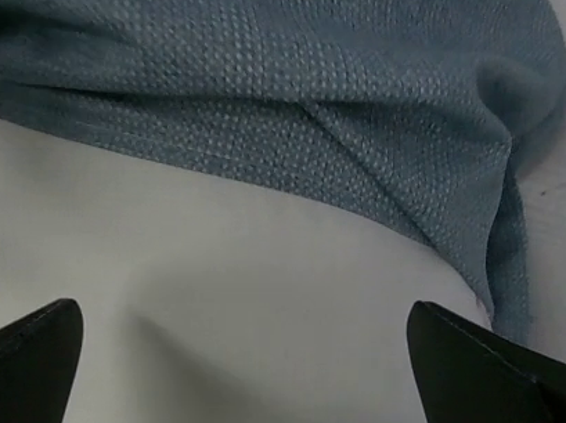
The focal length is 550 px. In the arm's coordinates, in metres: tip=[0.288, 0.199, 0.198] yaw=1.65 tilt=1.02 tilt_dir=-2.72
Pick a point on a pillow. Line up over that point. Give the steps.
Pillow: at (151, 263)
Going straight down, the gripper lands at: (274, 302)
Gap right in the picture ≈ -0.035 m
Gap up in the picture ≈ 0.013 m
Picture right, in the arm's axes = (cos(yaw), sin(yaw)) = (cos(1.65), sin(1.65)) = (-0.079, 0.997)
Picture up, in the arm's axes = (-sin(yaw), cos(yaw)) = (-0.997, -0.079)
Move = gap right × picture right + gap up × picture up = -0.035 × (-0.079, 0.997) + 0.013 × (-0.997, -0.079) = (-0.010, -0.036) m
Goal = tip + move = (0.288, 0.199) + (-0.010, -0.036) = (0.278, 0.163) m
Length of the move = √((-0.010)² + (-0.036)²) = 0.037 m
Lined up before moving (within 0.02 m)? 0.037 ≥ 0.02, so no
